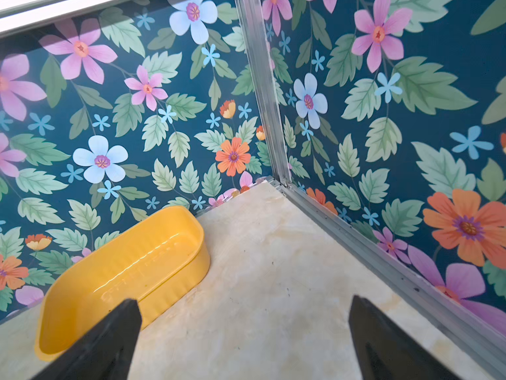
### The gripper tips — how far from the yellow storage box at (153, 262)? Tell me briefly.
Close to 15.1 inches.

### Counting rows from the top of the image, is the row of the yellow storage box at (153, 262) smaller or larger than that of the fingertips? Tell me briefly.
The row number is smaller for the yellow storage box at (153, 262).

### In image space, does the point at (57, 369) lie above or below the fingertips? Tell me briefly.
In the image, the point at (57, 369) is below the fingertips.

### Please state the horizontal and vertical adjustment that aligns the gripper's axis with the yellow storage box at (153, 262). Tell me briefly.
You'd move 6.5 inches left and 9.1 inches down.

